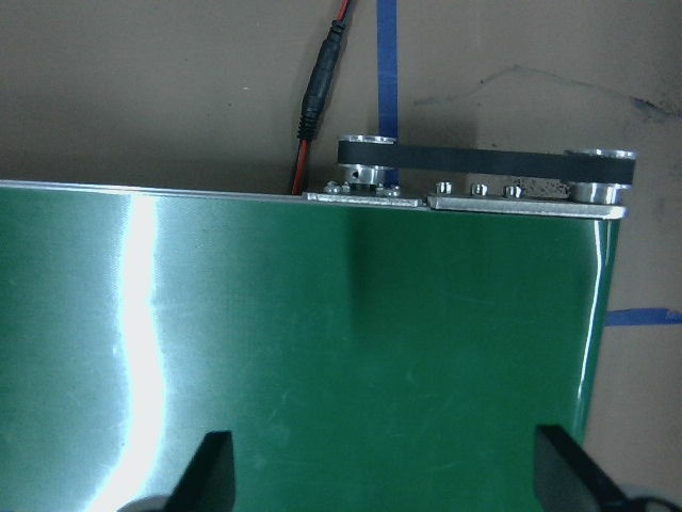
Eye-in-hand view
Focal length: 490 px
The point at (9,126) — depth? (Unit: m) about 0.263 metres
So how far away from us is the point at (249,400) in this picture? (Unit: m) about 0.216 metres
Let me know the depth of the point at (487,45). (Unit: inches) about 9.9 inches
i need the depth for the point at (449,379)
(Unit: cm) about 21.3 centimetres
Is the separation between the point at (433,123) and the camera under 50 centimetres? yes
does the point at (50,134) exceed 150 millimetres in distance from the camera yes
